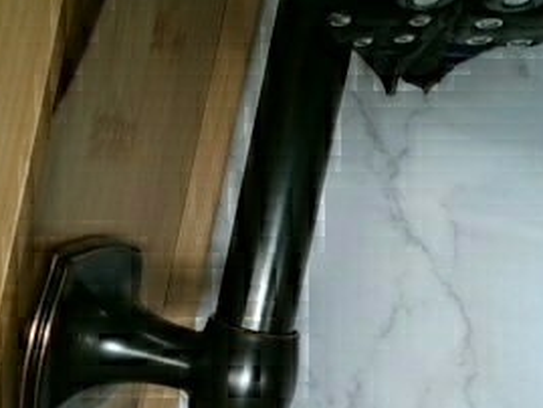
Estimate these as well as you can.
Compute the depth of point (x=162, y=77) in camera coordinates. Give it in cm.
~18.1 cm
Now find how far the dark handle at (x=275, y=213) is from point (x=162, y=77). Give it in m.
~0.070 m
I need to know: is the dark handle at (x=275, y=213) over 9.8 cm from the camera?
yes
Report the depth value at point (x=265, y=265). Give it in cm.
~13.2 cm
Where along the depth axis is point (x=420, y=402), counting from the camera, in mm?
~213 mm
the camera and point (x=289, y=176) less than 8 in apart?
yes
